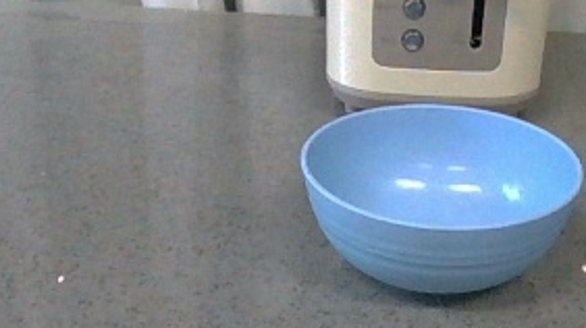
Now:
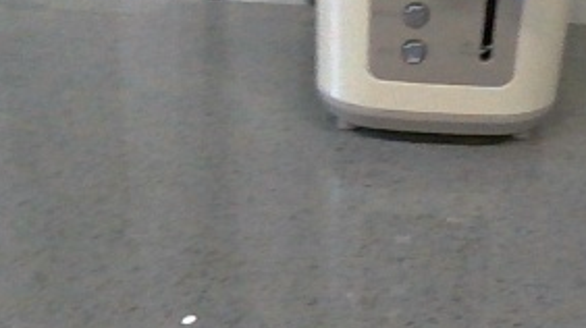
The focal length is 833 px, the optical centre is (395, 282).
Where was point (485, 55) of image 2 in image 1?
[475, 43]
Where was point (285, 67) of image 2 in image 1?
[297, 66]
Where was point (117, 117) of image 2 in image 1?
[147, 105]
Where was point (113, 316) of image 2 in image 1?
[151, 254]
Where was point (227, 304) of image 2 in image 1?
[250, 245]
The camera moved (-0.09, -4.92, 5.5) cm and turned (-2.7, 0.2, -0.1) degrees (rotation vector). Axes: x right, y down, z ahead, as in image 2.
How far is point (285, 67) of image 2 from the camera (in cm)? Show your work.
In image 1: (297, 66)
Lens distortion: small
Without the rotation = (297, 66) rotated by (2.7, -0.2, 0.1) degrees = (293, 23)
Disparity in y = 23 − 67 = -44 px
Pixels from centre = 23 − 282 = -259 px
Depth = (focal length × move down − pixels from centre × move ahead) / disparity = (833 × (-4.92) − (-259) × 5.5) / (-44) = (-4098.36 − (-1424.5)) / (-44) = -2673.86 / (-44) = 60.8 cm
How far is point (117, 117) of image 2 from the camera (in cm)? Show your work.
In image 1: (147, 105)
Lens distortion: small
Without the rotation = (147, 105) rotated by (2.7, -0.2, 0.1) degrees = (141, 63)
Disparity in y = 63 − 117 = -54 px
Pixels from centre = 63 − 282 = -219 px
Depth = (focal length × move down − pixels from centre × move ahead) / disparity = (833 × (-4.92) − (-219) × 5.5) / (-54) = (-4098.36 − (-1204.5)) / (-54) = -2893.86 / (-54) = 53.6 cm
